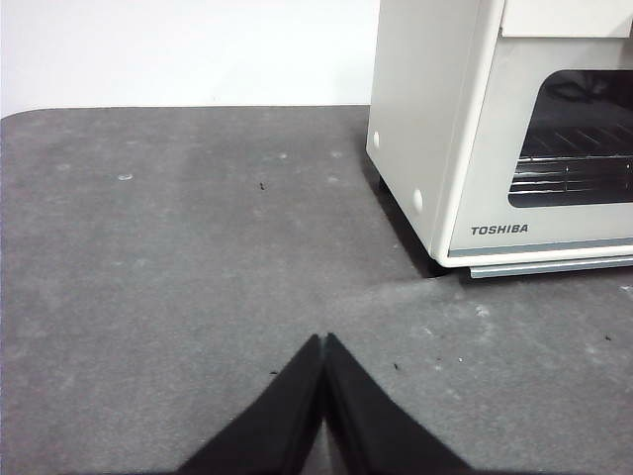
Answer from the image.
forward TCP travel left to the toaster oven (inches) ... 6.5
planar end effector move to the toaster oven (inches; use signs: + is right and up) ... 4.0, 1.3
